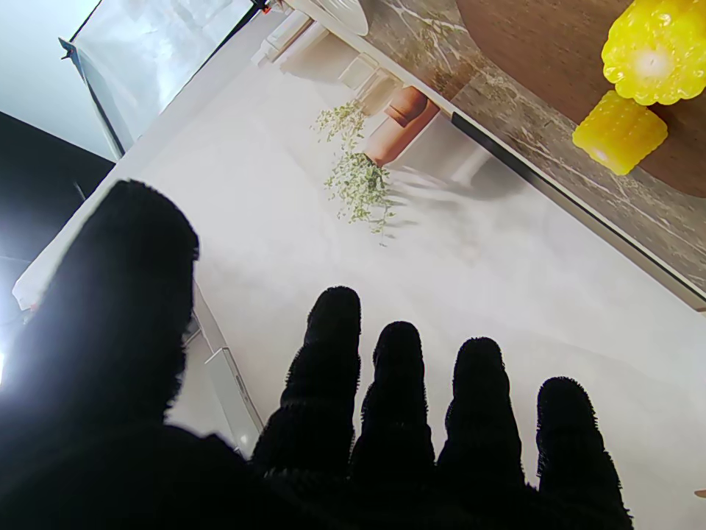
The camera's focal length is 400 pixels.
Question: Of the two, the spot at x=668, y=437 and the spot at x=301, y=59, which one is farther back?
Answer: Farther: the spot at x=301, y=59

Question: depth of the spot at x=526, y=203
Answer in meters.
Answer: Roughly 0.648 metres from the viewpoint.

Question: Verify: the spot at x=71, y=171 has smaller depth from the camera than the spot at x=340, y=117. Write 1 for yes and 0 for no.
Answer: 0

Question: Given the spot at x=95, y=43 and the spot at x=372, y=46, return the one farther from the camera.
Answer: It would be the spot at x=95, y=43.

